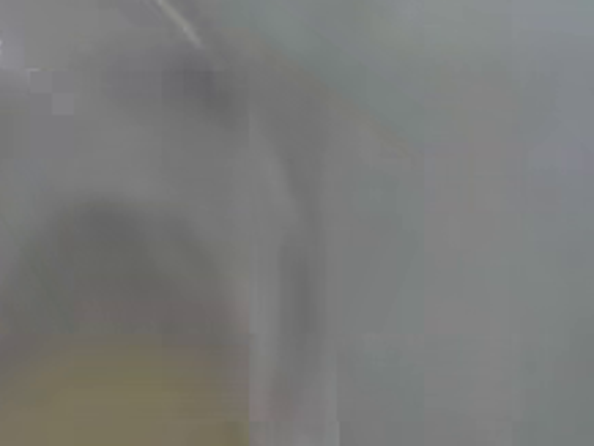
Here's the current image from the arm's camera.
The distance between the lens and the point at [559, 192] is 0.31 m.
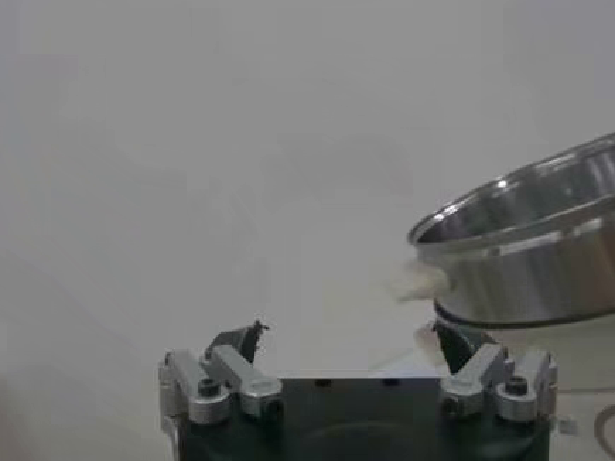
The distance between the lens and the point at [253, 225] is 0.66 m.
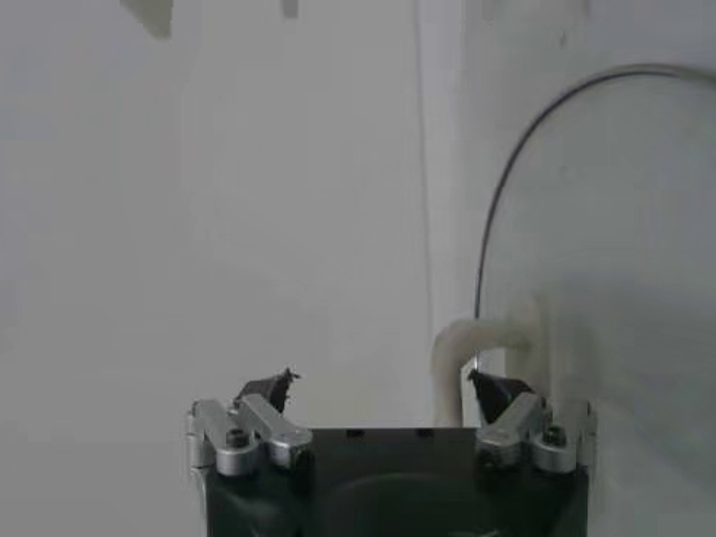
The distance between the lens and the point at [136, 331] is 0.46 m.
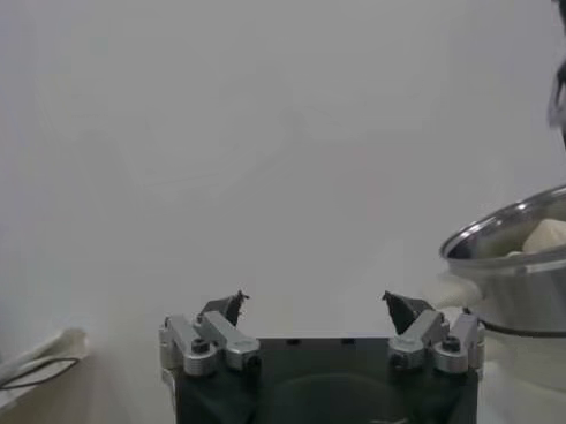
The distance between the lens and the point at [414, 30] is 0.58 m.
